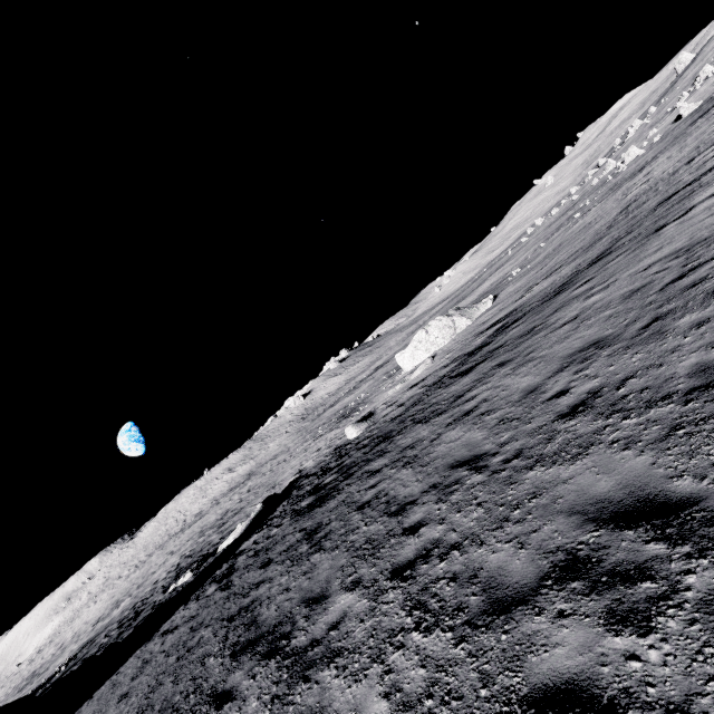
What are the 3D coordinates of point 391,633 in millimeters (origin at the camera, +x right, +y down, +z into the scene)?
(447, 3625, 4688)

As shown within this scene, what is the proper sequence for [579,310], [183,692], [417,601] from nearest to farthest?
1. [417,601]
2. [183,692]
3. [579,310]

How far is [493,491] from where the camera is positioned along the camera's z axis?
19.6 ft

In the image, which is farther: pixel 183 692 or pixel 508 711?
pixel 183 692

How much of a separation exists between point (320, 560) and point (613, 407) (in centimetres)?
693

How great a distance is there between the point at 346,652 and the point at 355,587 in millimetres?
1345

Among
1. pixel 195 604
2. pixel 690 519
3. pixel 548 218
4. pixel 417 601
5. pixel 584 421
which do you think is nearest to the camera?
pixel 690 519

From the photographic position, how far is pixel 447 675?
3600 millimetres

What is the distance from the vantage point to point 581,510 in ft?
14.1

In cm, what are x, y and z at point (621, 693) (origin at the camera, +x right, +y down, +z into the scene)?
(189, 240, 254)

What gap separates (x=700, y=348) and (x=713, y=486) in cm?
305

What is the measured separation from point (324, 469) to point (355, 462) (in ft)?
17.0

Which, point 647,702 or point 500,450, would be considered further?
point 500,450

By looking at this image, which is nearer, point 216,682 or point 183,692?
point 216,682

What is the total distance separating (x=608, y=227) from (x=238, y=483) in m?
58.7

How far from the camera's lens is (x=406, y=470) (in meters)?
9.94

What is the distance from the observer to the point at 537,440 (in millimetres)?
6488

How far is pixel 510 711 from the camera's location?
294cm

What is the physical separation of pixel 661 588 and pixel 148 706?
9.96 meters

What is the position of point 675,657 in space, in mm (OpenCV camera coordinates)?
(2241, 2115, 2512)

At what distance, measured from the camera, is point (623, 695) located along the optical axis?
2529mm

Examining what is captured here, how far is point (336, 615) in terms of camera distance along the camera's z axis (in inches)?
234

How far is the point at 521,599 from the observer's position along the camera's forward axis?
3783 mm
